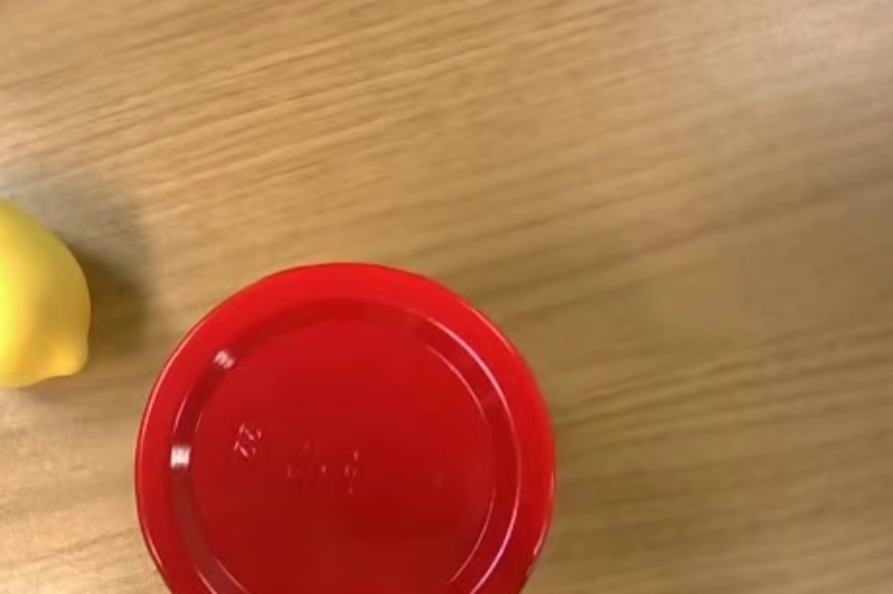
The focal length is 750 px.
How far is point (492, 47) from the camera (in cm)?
23.0
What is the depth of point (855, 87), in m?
0.22
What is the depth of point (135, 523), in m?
0.22
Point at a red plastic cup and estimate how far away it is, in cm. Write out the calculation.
Position in the image: (346, 450)
Edges: (135, 474), (554, 474)
Size in pixels = 554 - 135 = 419 px
True size ~ 6.0 cm
Depth = focal length * true size / size in pixels = 750 * 6.0 / 419 = 10.7 cm
